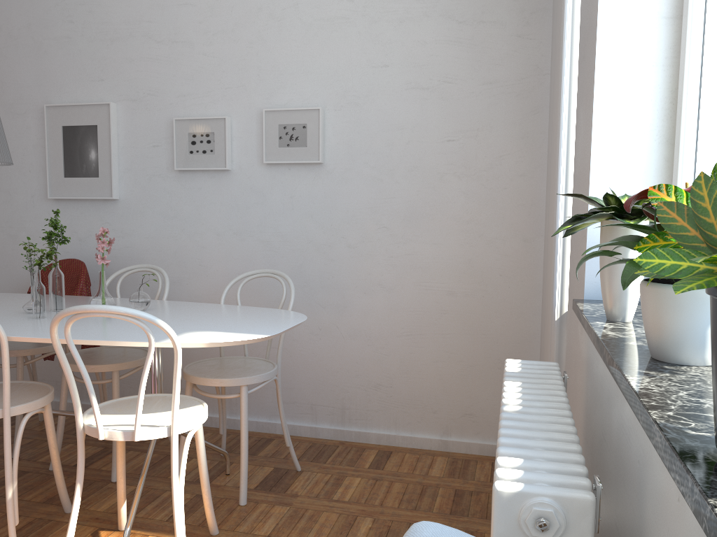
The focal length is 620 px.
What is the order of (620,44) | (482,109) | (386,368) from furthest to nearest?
(386,368), (482,109), (620,44)

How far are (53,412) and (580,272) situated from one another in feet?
6.97

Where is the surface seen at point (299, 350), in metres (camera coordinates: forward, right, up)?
(3.29, -0.31, -0.38)

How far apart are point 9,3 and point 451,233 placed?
2.83m

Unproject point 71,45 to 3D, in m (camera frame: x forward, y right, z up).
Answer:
(3.45, -1.59, 1.30)

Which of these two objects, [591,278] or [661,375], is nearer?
[661,375]

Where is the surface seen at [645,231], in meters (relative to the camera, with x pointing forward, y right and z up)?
(1.02, 0.47, 0.08)

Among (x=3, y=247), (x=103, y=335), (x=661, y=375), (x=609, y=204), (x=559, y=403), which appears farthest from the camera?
(x=3, y=247)

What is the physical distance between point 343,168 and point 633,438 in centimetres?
232

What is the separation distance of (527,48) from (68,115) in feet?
8.09

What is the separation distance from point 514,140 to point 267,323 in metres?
1.47

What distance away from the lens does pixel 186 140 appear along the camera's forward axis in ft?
10.8

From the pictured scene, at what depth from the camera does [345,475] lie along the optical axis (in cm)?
283

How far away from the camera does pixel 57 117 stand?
346 cm

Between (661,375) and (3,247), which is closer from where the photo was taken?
(661,375)

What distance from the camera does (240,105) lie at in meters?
3.24

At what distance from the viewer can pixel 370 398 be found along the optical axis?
322 cm

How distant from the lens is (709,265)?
0.55m

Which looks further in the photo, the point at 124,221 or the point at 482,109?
the point at 124,221

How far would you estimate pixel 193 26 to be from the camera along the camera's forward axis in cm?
326

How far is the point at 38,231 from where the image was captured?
3.62m

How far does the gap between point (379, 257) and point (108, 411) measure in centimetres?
152

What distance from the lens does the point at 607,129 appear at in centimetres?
180
